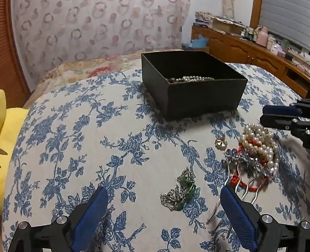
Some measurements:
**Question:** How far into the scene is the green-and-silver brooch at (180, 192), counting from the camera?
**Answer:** I'd say 5.3 inches.

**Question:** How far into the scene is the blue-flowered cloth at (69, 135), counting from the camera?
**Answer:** I'd say 7.5 inches.

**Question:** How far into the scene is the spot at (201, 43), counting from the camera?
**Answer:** I'd say 68.8 inches.

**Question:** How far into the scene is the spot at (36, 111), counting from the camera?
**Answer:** I'd say 9.6 inches.

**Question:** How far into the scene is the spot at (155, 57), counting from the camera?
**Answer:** I'd say 10.2 inches.

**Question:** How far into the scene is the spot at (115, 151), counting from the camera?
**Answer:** I'd say 6.7 inches.

